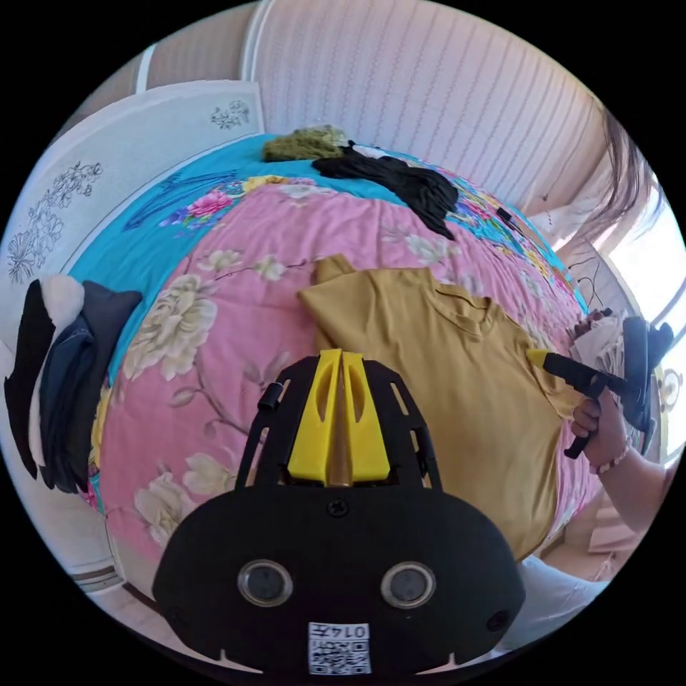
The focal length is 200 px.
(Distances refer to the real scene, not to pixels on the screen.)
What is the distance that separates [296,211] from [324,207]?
0.070 m

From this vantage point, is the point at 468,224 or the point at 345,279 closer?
the point at 345,279

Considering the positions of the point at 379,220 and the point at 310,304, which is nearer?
the point at 310,304

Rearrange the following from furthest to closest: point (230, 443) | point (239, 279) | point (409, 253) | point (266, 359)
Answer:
point (409, 253) > point (239, 279) > point (266, 359) > point (230, 443)

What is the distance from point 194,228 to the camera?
1.195ft

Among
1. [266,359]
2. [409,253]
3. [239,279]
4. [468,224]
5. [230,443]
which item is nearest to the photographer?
[230,443]

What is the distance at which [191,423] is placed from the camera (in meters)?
0.182

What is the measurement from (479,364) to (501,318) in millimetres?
172

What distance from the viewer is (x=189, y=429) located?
179 millimetres

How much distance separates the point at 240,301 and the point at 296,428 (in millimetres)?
269

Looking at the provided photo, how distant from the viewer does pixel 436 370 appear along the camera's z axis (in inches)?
10.82

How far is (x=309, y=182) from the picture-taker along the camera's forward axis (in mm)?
490

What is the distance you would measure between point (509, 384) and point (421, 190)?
73.3 cm

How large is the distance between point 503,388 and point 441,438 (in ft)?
0.577

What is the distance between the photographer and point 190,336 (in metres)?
0.234

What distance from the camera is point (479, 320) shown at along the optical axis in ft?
1.153

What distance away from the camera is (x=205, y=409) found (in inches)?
7.61

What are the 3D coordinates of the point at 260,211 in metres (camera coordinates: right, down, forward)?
(-0.208, -0.336, 0.397)

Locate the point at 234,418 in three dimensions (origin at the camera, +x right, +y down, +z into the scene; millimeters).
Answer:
(-125, 78, 199)

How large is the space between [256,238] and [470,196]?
125.7cm

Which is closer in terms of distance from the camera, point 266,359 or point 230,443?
point 230,443

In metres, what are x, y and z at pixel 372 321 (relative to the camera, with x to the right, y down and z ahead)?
(0.038, -0.040, 0.284)

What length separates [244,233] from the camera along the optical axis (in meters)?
0.352
